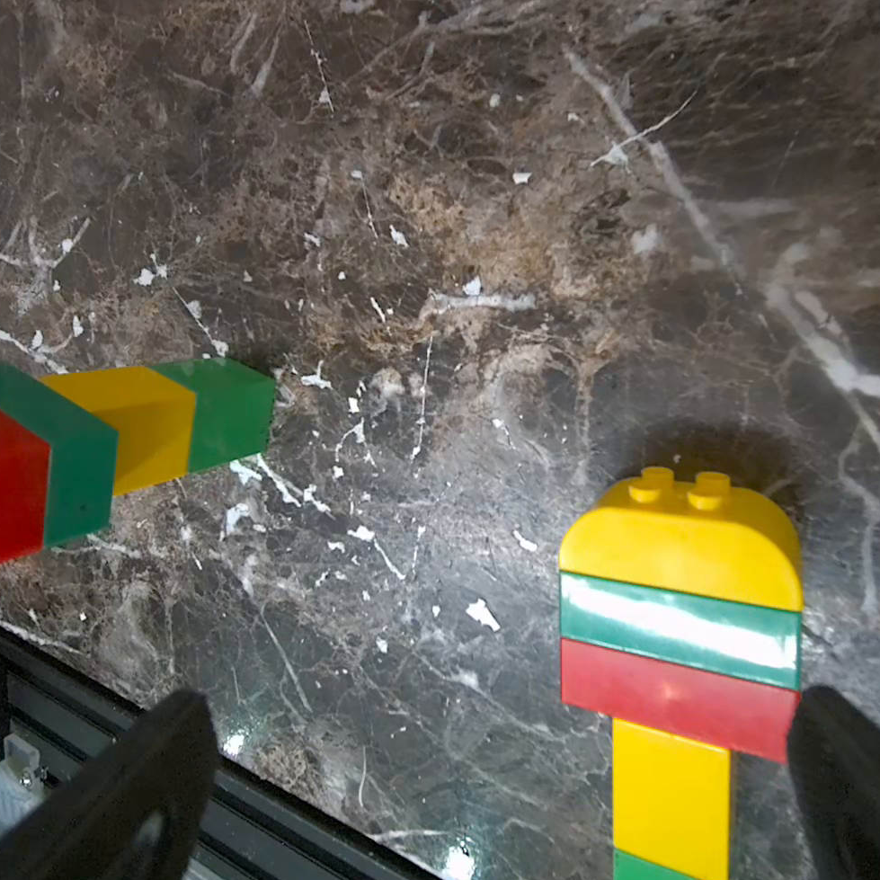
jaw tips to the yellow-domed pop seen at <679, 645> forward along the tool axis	2.1 in.
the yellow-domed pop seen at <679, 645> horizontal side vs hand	Right.
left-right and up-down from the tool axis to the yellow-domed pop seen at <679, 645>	1.8 in to the right and 1.7 in down.
